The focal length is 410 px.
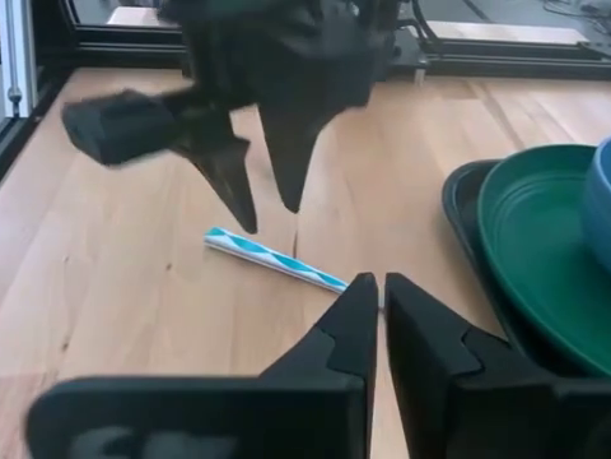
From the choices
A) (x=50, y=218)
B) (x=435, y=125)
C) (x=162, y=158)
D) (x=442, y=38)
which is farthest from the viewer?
(x=442, y=38)

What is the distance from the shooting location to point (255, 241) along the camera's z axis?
315 mm

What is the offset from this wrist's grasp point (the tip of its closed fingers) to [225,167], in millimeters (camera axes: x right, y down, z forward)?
(-66, -53, 136)

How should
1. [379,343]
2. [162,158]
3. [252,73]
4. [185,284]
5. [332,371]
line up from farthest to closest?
1. [162,158]
2. [185,284]
3. [379,343]
4. [252,73]
5. [332,371]

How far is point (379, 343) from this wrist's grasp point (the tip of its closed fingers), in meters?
0.161

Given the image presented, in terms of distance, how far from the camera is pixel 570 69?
1.753ft

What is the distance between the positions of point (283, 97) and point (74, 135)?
0.102 metres

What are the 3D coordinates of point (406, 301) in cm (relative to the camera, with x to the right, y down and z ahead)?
(2.1, 1.5, 8.6)

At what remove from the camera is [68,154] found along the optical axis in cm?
38.3

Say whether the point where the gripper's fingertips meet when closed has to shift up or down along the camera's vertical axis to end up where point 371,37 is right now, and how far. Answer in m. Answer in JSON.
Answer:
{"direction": "up", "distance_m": 0.107}

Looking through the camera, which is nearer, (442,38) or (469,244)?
(469,244)

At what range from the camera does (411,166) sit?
0.388 meters

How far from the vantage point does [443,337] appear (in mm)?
69

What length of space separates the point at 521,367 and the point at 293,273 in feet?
0.773

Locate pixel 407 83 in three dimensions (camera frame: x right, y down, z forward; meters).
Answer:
(0.129, -0.184, 0.510)

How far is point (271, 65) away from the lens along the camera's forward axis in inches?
8.25

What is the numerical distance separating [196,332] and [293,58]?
16.9 cm

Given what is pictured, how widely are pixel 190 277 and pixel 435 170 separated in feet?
0.791

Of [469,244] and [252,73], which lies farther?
[469,244]

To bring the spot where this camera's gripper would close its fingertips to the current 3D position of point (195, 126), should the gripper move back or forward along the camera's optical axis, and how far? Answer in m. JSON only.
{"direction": "forward", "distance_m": 0.119}

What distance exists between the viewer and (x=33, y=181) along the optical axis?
356 millimetres

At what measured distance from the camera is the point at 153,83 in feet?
1.553

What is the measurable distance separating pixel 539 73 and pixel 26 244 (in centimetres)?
60.5

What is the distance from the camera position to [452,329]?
0.072 metres

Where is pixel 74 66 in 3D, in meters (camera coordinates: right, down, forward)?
(-0.259, -0.183, 0.488)

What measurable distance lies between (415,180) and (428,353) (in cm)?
32.2

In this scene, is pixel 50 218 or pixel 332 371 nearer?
pixel 332 371
